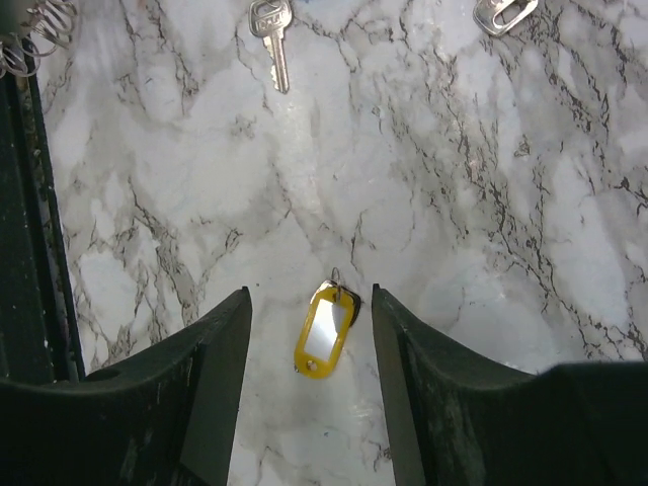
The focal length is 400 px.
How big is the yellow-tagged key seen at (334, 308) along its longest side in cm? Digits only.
5.1
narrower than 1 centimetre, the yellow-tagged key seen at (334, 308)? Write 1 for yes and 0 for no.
0
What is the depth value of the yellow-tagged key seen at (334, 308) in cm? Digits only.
20.2
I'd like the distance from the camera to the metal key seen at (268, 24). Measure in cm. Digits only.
21.1
